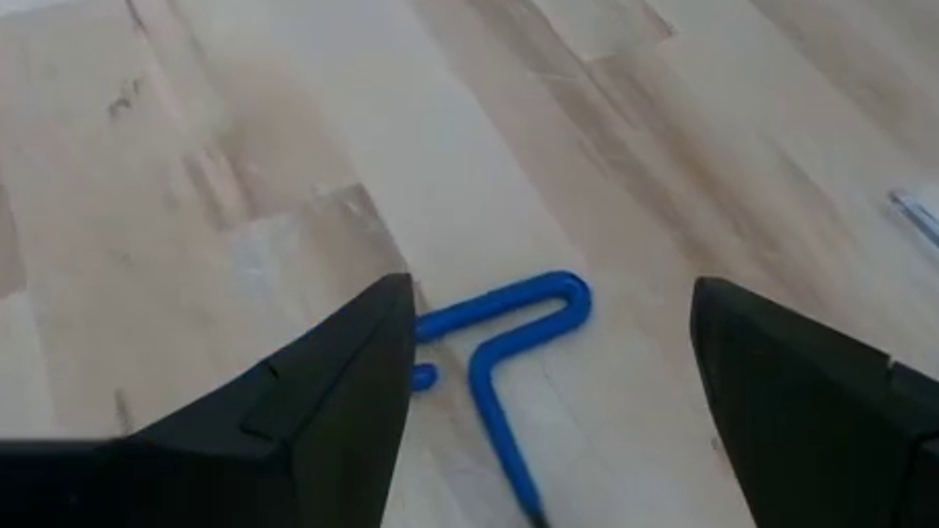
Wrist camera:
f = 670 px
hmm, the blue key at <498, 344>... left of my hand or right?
Left.
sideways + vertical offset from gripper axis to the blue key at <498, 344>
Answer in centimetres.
Left: 1.0 cm, then down: 4.1 cm.
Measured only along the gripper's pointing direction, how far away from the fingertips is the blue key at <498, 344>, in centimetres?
5.2 cm.
